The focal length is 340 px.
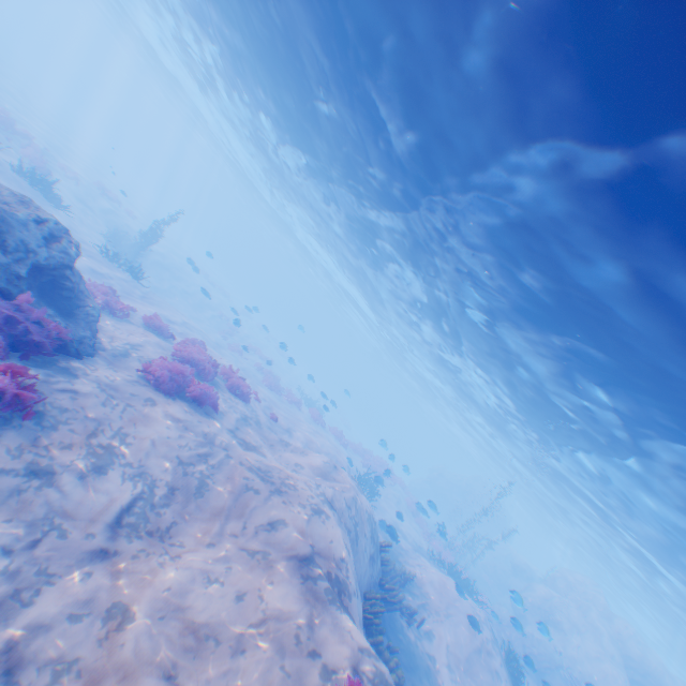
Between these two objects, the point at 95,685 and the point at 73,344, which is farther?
the point at 73,344

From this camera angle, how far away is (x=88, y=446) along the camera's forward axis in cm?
643

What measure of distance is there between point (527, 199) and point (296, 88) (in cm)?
1267

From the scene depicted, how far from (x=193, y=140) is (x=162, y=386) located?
241 ft

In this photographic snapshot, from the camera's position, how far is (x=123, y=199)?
35.7 metres

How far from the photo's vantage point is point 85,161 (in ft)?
110

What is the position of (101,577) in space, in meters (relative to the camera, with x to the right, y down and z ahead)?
(-3.50, 3.39, 4.97)

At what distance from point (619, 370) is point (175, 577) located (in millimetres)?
13787

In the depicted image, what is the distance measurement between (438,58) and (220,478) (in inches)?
458

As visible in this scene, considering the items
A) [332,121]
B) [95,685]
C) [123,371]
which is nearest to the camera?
[95,685]

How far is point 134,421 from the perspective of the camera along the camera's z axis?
25.7ft

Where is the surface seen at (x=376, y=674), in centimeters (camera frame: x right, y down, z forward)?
(47, 465, 481)

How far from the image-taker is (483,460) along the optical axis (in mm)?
53688

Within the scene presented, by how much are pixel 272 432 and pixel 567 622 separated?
89.8ft

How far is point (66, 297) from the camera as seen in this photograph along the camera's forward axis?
380 inches

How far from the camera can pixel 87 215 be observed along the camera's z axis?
24734 mm

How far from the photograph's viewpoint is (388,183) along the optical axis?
15.4 m

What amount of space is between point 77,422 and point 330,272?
133 ft

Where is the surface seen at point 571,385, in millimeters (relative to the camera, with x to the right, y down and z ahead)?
(9950, 1841, 14914)

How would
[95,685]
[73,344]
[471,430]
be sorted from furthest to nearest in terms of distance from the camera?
1. [471,430]
2. [73,344]
3. [95,685]

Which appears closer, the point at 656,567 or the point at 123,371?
the point at 123,371

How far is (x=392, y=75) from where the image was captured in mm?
10414
